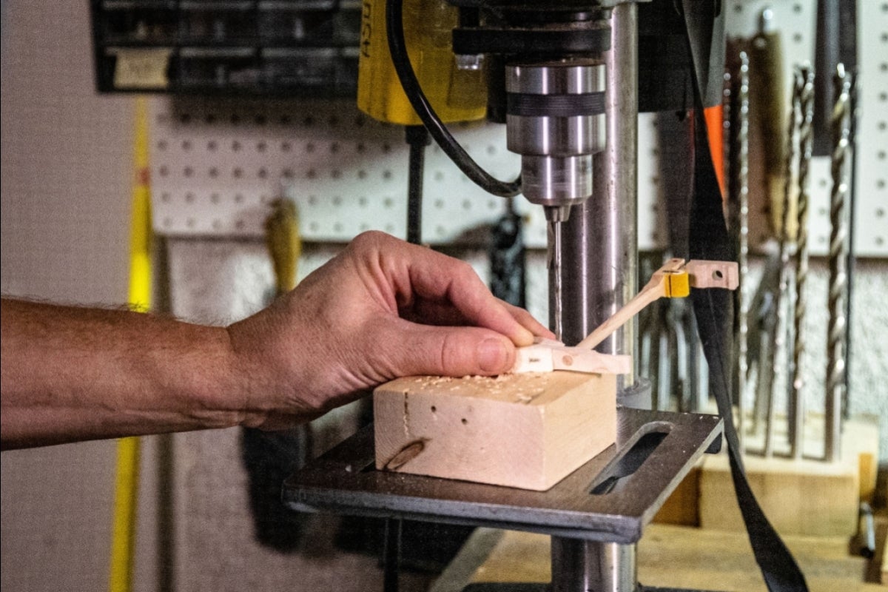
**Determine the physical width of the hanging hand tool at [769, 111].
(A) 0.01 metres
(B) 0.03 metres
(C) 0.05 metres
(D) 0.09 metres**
B

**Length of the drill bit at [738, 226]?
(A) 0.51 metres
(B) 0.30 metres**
B

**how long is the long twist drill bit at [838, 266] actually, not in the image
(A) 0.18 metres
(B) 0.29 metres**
B

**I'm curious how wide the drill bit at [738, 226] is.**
0.01 metres

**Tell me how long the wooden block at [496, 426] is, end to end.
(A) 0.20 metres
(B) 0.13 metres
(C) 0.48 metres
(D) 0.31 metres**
B

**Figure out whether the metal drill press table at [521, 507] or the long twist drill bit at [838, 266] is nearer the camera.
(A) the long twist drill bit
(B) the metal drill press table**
B

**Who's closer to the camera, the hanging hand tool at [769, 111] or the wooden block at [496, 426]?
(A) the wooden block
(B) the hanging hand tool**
A

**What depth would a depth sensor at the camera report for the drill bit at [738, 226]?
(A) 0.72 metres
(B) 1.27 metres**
B

